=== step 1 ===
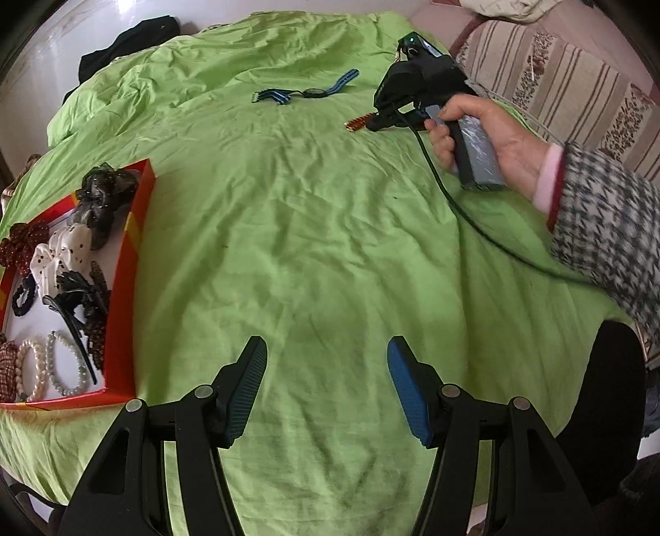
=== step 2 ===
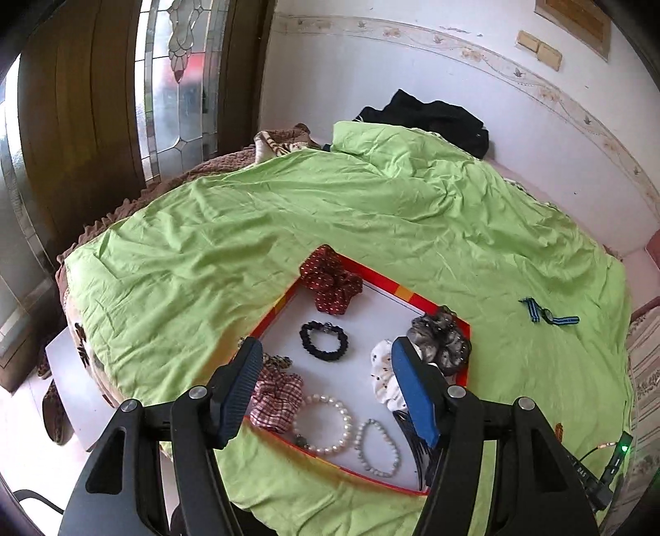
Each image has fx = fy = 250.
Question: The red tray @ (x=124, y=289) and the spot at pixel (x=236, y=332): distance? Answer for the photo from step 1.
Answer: Roughly 9.4 cm.

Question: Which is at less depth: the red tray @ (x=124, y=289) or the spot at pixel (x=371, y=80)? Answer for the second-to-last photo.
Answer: The nearer one is the red tray @ (x=124, y=289).

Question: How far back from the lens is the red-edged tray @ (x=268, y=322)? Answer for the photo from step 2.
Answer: Approximately 29.9 cm.

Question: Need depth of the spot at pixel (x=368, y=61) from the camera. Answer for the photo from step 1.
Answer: 41.6 cm.

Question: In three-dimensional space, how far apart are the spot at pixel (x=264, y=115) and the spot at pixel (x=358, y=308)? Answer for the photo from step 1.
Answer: It's about 33.3 cm.

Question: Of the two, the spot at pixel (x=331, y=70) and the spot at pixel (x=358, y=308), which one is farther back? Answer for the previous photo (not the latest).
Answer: The more distant is the spot at pixel (x=331, y=70).

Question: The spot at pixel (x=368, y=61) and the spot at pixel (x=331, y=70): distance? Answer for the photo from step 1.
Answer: Roughly 9.0 cm.

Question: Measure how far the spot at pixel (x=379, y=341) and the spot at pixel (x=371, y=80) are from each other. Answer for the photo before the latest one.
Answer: Best guess: 52.9 cm.

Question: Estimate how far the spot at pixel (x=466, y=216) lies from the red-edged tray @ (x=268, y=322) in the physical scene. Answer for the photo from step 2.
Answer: Roughly 53.3 cm in a straight line.

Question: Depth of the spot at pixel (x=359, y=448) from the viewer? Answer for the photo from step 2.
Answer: Approximately 22.2 cm.

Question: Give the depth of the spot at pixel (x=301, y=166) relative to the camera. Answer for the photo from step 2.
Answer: 58.5 cm from the camera.

